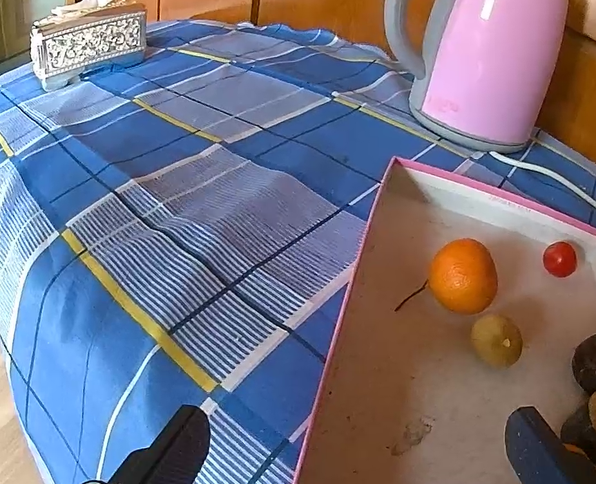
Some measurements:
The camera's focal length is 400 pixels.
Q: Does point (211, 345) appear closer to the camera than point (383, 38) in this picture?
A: Yes.
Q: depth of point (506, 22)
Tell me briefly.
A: 11.4 inches.
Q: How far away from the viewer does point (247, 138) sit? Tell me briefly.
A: 13.7 inches or so.
